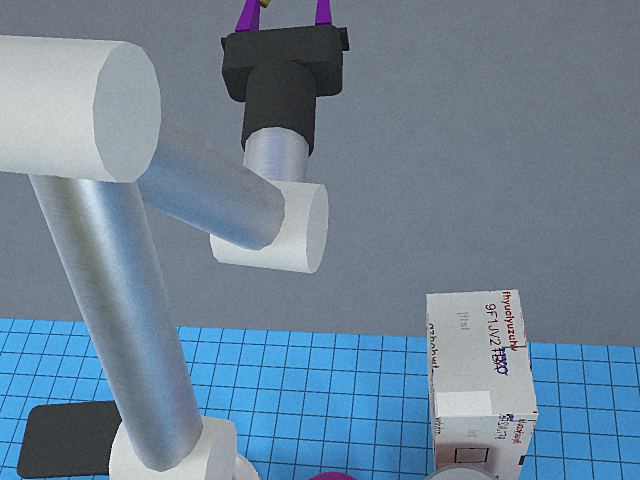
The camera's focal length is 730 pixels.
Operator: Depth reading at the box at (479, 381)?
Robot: 0.51 meters
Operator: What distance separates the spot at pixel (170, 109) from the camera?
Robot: 2.05 meters
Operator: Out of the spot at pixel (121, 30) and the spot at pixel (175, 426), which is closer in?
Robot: the spot at pixel (175, 426)
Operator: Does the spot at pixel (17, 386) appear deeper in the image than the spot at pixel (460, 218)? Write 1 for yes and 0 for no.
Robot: 0
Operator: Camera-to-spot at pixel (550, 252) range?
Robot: 1.63 meters
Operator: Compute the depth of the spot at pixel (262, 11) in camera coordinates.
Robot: 2.24 meters
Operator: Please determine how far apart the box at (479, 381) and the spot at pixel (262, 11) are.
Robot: 1.93 meters
